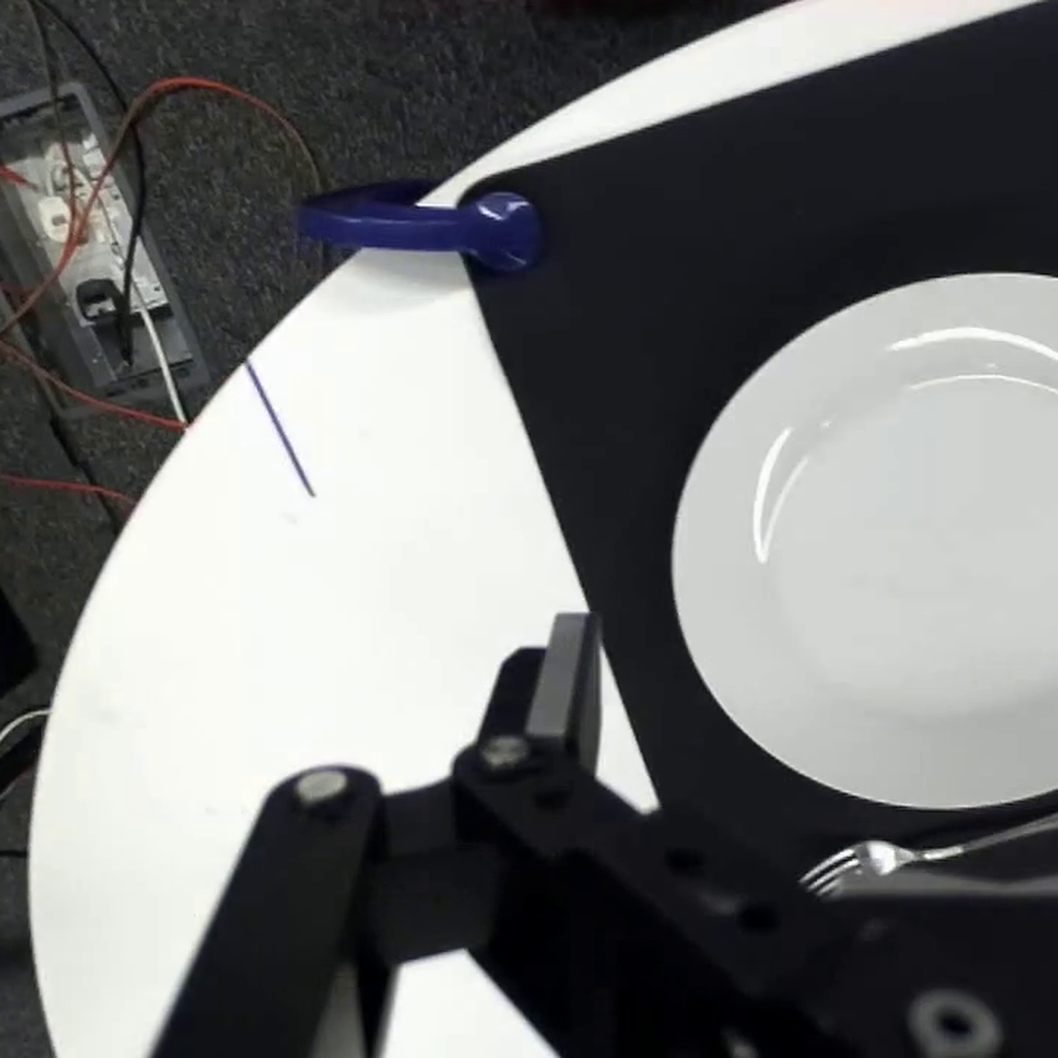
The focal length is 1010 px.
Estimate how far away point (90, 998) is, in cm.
58.1
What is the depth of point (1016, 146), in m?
0.38
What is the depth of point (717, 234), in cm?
39.8
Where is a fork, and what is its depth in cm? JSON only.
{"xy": [873, 857], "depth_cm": 50.7}
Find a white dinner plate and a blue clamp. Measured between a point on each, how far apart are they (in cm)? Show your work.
White dinner plate: at (977, 490), depth ≈ 42.7 cm
Blue clamp: at (365, 218), depth ≈ 37.2 cm
Difference across the image ≈ 26.2 cm
Depth difference = 42.7 − 37.2 = 5.5 cm
Straight-line distance = √(difference across the image² + depth difference²) = √(26.2² + 5.5²) = 26.8 cm
